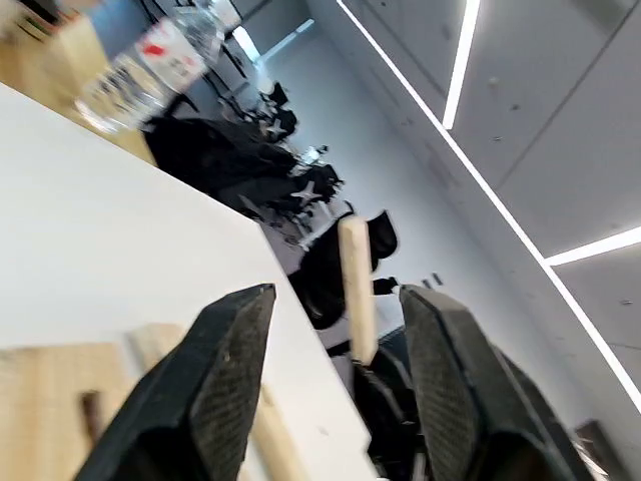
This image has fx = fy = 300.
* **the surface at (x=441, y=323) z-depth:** 2.7 in.
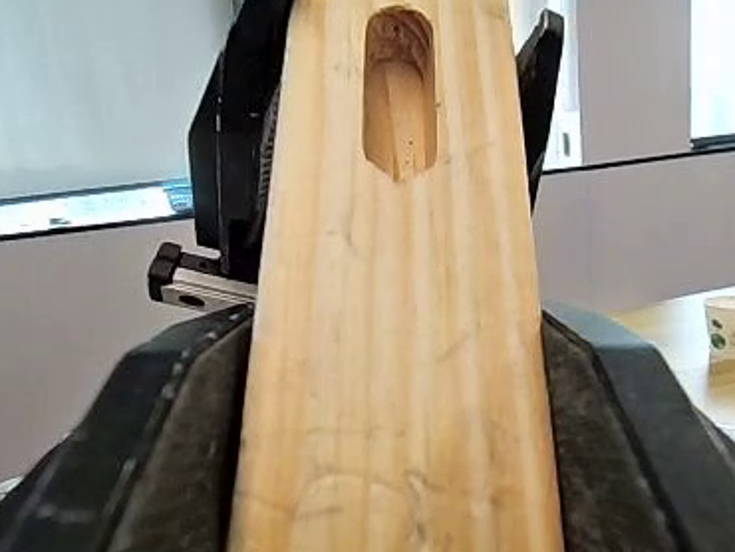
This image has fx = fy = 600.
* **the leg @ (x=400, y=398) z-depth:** 3.0 in.
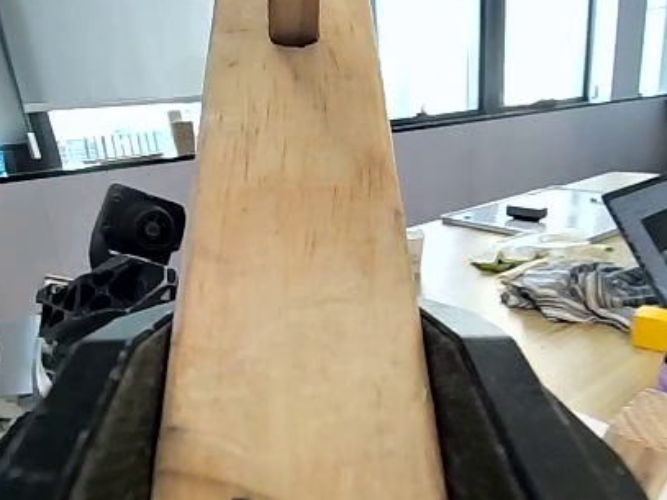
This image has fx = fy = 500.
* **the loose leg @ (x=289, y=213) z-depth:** 3.6 in.
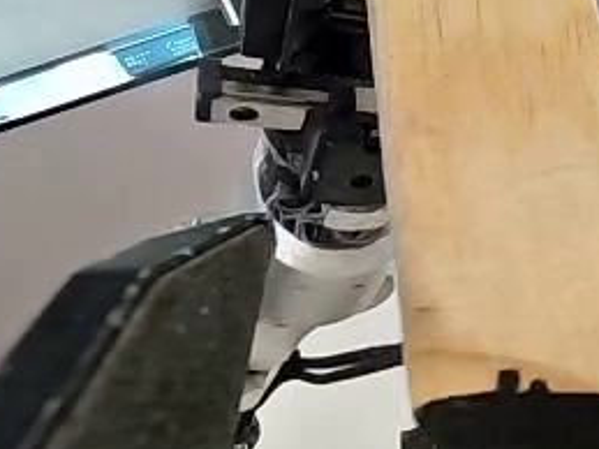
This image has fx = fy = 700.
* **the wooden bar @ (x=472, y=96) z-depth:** 4.2 in.
